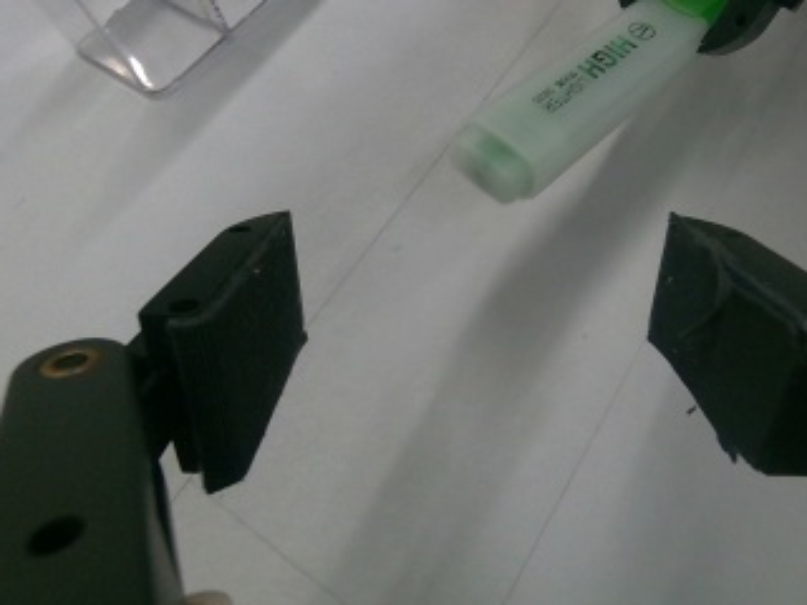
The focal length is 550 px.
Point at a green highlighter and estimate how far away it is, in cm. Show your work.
Pixel: (528, 134)
Endpoints: (568, 56), (621, 120)
Size in pixels = sqrt((621 - 568)^2 + (120 - 56)^2) = 83 px
Actual size: about 2.1 cm
Distance = focal length * actual size / size in pixels = 550 * 2.1 / 83 = 13.9 cm
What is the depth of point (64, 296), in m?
0.189
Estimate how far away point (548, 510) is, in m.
0.149
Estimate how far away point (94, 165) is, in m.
0.212
